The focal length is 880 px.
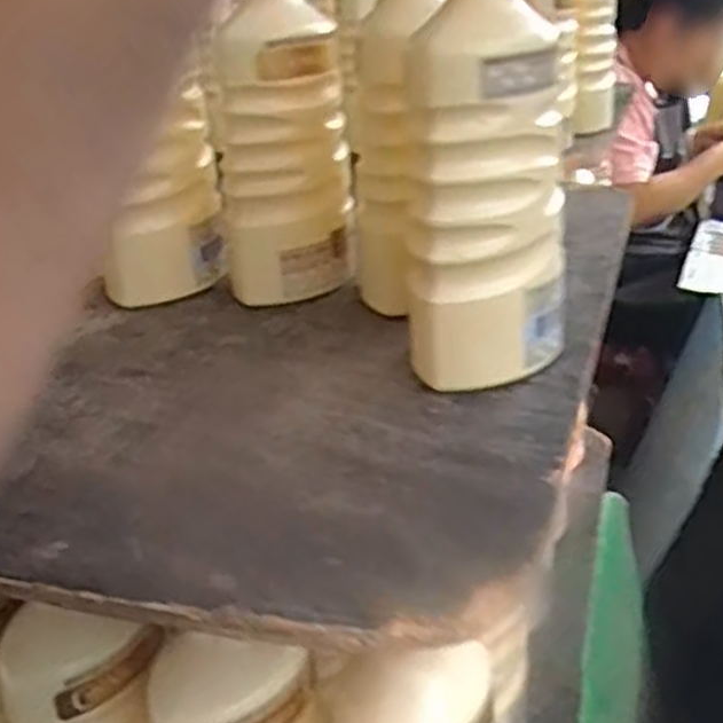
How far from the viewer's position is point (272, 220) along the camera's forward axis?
0.543m

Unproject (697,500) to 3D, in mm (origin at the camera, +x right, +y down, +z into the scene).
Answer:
(369, 152, 966)

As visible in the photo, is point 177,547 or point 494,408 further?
point 494,408

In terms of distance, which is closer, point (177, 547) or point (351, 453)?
point (177, 547)

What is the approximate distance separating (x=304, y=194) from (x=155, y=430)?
0.186 meters

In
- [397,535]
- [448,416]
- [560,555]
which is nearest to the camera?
[397,535]

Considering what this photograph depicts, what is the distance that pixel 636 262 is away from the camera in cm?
161.1

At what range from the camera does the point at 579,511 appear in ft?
2.648

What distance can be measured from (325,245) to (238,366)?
113 millimetres

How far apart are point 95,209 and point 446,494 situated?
7.32 inches

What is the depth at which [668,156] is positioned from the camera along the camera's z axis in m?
1.565

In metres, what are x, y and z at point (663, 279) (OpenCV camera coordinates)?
(0.561, -0.153, 1.612)

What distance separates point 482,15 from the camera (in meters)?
0.392

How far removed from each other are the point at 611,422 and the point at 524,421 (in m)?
1.314

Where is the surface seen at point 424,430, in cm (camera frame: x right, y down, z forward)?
(3.0, 3.3, 42.6)

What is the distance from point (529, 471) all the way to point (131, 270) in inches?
11.48

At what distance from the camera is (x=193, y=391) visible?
476 mm

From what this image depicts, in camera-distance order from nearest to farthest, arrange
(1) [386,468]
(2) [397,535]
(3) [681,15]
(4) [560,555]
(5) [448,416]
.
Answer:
1. (2) [397,535]
2. (1) [386,468]
3. (5) [448,416]
4. (4) [560,555]
5. (3) [681,15]

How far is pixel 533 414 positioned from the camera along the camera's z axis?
0.424 meters

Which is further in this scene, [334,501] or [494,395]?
[494,395]

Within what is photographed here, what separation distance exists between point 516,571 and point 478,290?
14.8 centimetres

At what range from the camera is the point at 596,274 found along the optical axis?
23.03 inches

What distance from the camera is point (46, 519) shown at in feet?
1.260
